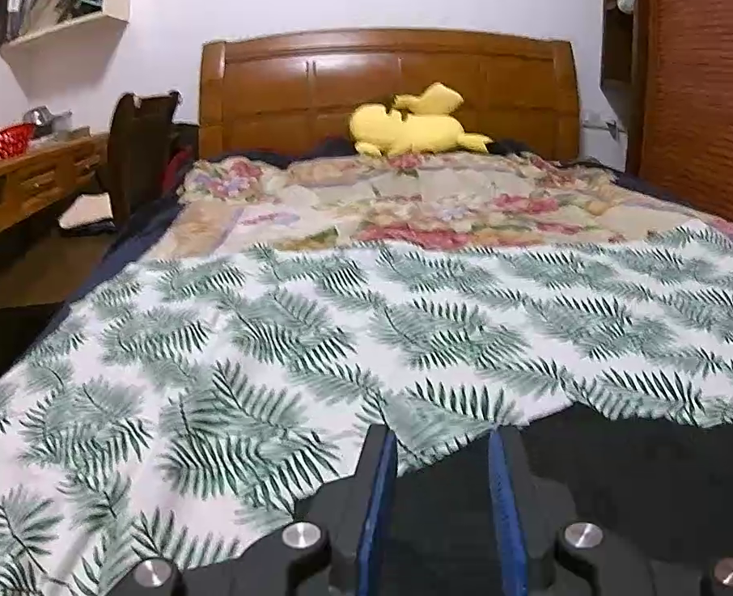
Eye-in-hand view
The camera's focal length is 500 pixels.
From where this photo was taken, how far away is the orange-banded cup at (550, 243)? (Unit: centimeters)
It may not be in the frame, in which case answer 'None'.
None
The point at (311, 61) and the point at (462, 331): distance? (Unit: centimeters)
About 145.4 cm apart.
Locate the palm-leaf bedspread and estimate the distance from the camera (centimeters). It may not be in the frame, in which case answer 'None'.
(288, 357), 55.4 cm
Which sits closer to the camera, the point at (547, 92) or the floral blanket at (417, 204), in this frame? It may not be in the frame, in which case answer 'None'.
The floral blanket at (417, 204), it seems.
